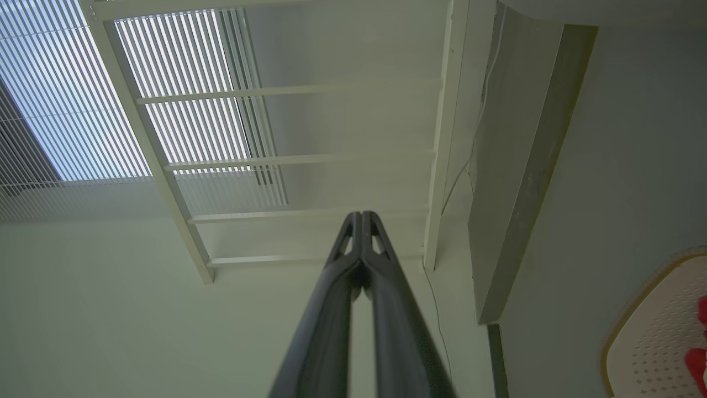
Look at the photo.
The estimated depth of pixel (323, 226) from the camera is 1.06 metres.
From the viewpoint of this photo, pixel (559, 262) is 0.65 metres away.
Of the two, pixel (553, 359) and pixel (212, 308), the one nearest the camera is pixel (553, 359).
